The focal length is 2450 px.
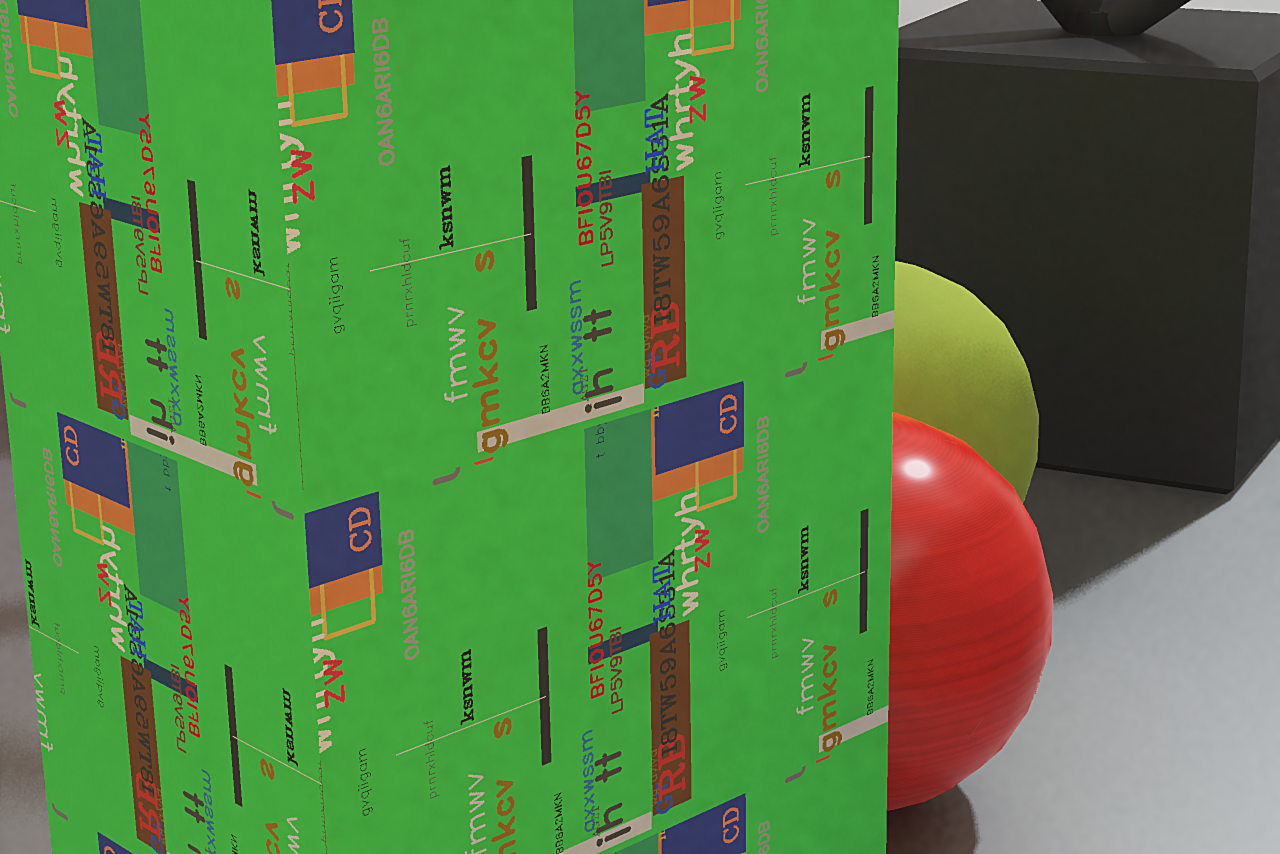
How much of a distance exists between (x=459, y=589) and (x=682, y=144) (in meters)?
0.055

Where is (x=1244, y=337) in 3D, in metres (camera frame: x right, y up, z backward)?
(0.126, 0.019, -0.511)

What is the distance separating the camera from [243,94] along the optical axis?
23.7 cm

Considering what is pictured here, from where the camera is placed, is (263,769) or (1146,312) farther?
(1146,312)

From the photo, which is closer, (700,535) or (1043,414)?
(700,535)

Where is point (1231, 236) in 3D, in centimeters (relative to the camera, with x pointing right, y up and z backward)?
(12.2, 3.9, -50.5)

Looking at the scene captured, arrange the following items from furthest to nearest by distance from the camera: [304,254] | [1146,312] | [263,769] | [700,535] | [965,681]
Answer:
[1146,312]
[965,681]
[700,535]
[263,769]
[304,254]

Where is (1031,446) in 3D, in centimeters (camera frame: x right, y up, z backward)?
(7.2, -0.4, -45.3)

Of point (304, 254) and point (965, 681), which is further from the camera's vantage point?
point (965, 681)

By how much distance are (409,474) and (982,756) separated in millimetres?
147

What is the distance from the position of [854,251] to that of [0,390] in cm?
36.7

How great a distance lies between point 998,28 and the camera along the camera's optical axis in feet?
1.805

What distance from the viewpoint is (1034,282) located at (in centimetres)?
52.8

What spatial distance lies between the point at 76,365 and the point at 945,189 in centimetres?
29.1

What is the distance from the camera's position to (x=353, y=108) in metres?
0.239

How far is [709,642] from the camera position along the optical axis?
0.958ft

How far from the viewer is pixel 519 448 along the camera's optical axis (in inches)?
10.39

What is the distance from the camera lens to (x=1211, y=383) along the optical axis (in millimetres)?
516

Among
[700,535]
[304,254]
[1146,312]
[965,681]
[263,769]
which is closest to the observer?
[304,254]

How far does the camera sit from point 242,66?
0.773ft

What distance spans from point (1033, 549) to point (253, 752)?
0.492 feet

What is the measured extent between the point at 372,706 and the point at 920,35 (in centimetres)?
32.1

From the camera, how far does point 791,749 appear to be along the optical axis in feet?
1.007
